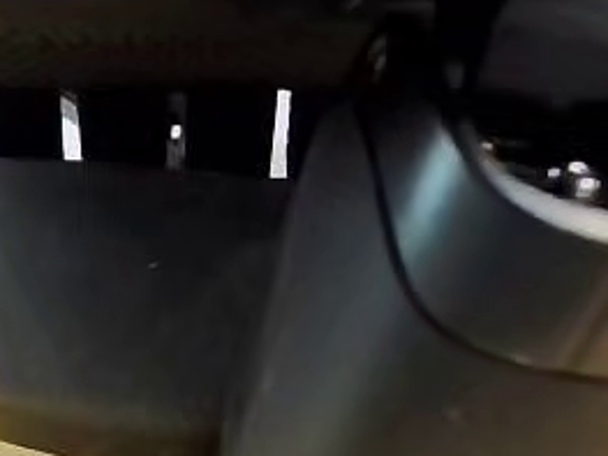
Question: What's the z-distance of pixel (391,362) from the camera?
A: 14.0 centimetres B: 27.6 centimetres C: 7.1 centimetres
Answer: C

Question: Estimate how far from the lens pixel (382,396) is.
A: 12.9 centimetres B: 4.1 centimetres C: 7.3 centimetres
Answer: C

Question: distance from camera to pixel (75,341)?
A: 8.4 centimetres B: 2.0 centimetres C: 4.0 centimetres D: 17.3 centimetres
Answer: A

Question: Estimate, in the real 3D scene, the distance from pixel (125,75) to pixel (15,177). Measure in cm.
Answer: 2.0 centimetres

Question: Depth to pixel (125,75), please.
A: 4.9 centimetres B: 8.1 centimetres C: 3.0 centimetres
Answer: B

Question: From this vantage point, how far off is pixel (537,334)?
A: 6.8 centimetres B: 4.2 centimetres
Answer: A

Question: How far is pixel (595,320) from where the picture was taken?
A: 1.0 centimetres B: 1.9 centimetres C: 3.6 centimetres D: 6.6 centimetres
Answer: D

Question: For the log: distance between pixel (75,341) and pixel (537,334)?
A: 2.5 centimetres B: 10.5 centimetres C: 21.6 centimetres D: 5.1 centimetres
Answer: D

